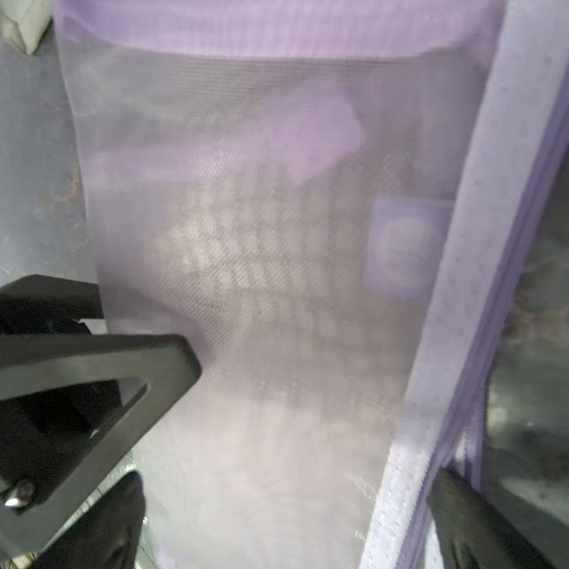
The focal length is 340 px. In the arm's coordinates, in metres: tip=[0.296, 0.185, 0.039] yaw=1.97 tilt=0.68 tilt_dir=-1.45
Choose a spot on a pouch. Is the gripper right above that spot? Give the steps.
Pouch: at (273, 267)
Going straight down, the gripper lands at: (332, 448)
Gap right in the picture ≈ -0.020 m
Gap up in the picture ≈ 0.055 m
Picture right, in the arm's axes = (cos(yaw), sin(yaw)) = (cos(1.97), sin(1.97)) = (-0.389, 0.921)
Picture up, in the arm's axes = (-sin(yaw), cos(yaw)) = (-0.921, -0.389)
Move = gap right × picture right + gap up × picture up = -0.020 × (-0.389, 0.921) + 0.055 × (-0.921, -0.389) = (-0.043, -0.040) m
New position = tip + move = (0.296, 0.185) + (-0.043, -0.040) = (0.253, 0.145) m
Distance to move = √((-0.043)² + (-0.040)²) = 0.059 m
Lined up (within 0.02 m)? 0.059 ≥ 0.02, so no
